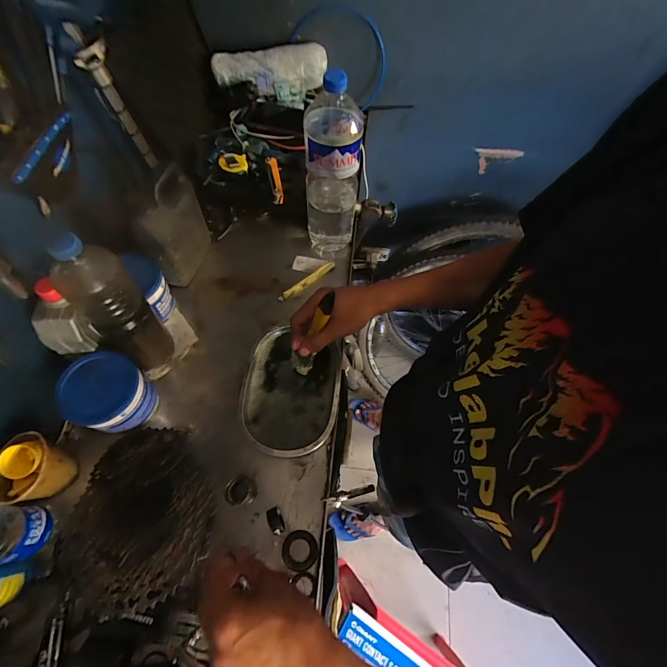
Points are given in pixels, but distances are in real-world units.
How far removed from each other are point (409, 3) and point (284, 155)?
0.33 metres

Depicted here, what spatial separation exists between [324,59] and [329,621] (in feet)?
3.85

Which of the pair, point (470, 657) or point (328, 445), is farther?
point (470, 657)

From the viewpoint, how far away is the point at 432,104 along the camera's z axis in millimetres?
808

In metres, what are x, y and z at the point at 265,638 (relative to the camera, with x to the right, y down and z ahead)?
(-0.053, 0.239, 0.268)

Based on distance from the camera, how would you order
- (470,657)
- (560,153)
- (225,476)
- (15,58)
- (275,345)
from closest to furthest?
(15,58)
(225,476)
(275,345)
(560,153)
(470,657)

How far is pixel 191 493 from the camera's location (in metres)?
0.49

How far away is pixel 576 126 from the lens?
90.9 cm

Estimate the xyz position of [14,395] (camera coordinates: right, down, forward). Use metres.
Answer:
(-0.420, 0.081, 0.450)

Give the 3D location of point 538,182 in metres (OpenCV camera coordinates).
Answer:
(0.620, -0.455, 1.033)

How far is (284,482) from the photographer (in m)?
0.52

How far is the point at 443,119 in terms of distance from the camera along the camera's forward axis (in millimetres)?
842

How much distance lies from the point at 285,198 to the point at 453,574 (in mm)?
694

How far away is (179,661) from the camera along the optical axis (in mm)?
327

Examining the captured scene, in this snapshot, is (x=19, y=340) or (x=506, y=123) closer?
(x=19, y=340)

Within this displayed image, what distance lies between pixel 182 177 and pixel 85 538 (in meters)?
0.54

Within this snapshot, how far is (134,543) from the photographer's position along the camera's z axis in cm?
44.7

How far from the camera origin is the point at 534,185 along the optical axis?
1.04 metres

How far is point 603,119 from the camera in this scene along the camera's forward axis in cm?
90.6

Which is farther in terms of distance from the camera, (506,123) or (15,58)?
(506,123)

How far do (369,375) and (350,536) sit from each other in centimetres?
56.4

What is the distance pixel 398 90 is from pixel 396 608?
5.068 ft

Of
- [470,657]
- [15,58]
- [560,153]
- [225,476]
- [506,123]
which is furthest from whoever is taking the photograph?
[470,657]
